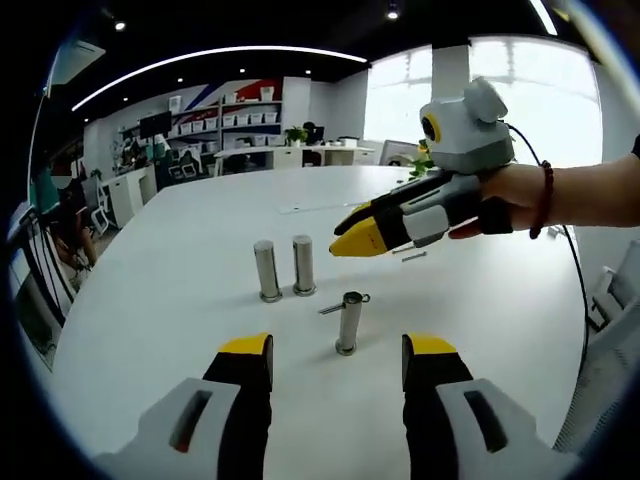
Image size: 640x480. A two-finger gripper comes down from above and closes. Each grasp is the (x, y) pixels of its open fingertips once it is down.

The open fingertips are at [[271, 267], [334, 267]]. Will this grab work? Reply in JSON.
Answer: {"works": false, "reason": "blocked"}

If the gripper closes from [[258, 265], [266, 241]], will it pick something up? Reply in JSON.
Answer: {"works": false, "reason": "misses"}

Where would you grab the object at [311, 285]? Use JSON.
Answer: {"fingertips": [[285, 267], [320, 263]]}

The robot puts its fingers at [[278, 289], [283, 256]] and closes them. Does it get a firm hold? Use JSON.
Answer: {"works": false, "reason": "blocked"}

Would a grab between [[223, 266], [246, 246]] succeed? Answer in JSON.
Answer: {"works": false, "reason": "misses"}

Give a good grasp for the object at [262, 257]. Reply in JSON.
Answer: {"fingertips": [[255, 283], [276, 258]]}

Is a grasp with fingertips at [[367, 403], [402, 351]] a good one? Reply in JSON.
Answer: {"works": false, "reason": "misses"}

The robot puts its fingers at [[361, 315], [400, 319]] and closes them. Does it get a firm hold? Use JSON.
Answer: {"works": false, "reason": "finger_hits_object"}

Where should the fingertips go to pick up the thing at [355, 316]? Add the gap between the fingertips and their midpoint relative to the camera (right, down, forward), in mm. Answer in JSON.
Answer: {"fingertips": [[328, 321], [369, 327]], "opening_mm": 33, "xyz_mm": [13, 63, 156]}

